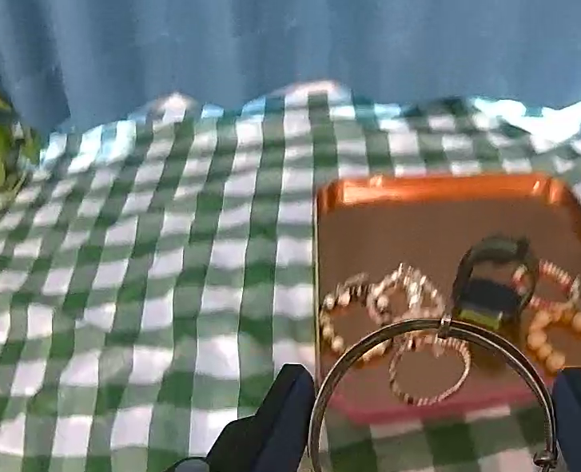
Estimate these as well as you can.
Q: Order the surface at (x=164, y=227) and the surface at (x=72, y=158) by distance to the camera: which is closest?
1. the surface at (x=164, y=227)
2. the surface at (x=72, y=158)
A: 1
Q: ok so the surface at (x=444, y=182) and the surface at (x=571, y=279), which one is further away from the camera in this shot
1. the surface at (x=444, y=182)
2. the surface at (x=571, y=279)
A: 1
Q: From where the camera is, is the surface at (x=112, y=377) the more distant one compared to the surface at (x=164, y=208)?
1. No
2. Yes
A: 1
